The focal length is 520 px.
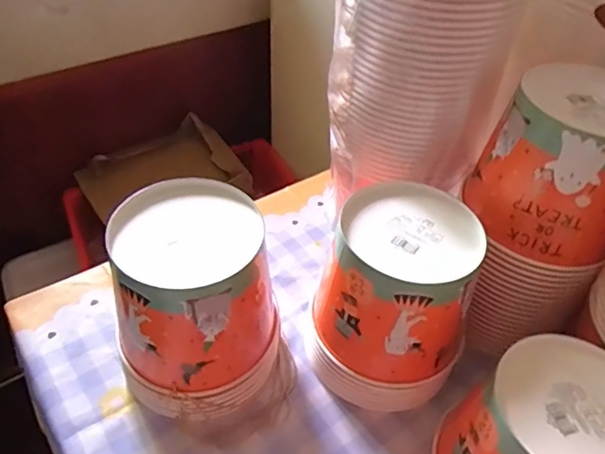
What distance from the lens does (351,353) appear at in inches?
19.84

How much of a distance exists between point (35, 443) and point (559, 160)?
4.917 ft

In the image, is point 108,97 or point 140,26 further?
point 140,26

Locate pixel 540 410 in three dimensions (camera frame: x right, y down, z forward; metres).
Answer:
(0.189, 0.146, 0.417)

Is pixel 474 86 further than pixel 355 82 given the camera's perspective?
No

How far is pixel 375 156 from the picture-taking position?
22.50 inches

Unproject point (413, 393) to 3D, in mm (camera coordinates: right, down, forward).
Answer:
(112, 167, 526)

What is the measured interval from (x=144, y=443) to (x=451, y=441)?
290 millimetres

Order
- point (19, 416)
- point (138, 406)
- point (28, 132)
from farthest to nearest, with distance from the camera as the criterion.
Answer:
point (19, 416) > point (28, 132) > point (138, 406)

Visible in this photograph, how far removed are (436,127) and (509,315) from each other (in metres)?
0.208

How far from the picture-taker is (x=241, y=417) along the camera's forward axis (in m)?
0.527

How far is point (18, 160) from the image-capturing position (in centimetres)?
103.0

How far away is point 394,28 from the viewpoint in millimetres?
482

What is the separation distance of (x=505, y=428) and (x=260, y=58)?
112.9 centimetres

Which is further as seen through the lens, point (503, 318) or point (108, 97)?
point (108, 97)

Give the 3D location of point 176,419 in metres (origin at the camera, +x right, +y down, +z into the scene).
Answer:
(-0.125, 0.190, 0.517)

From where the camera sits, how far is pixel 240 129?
57.95 inches

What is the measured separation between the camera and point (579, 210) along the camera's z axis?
45.7cm

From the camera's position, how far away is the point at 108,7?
1115 mm

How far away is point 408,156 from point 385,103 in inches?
2.47

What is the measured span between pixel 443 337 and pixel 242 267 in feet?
0.655

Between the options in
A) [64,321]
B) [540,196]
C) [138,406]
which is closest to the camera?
[540,196]

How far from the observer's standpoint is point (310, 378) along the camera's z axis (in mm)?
564
